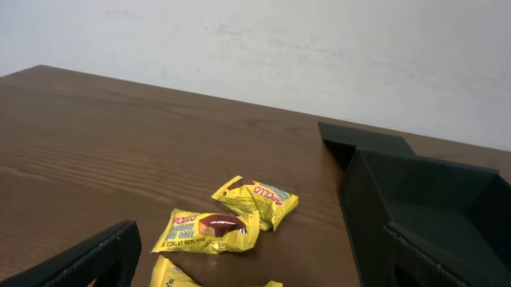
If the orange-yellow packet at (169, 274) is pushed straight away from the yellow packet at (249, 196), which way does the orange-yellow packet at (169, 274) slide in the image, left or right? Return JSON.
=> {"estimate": "left"}
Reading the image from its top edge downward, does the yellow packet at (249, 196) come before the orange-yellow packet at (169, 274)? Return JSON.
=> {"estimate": "yes"}
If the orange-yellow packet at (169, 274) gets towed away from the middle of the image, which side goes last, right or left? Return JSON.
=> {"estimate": "right"}
